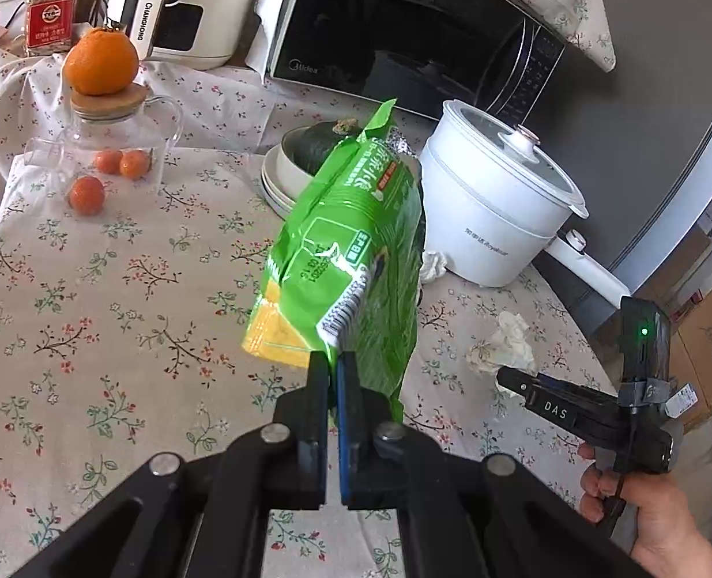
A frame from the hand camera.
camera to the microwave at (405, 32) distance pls 0.391 m
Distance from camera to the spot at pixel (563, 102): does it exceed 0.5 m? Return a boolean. True
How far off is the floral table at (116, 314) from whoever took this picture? 0.252 m
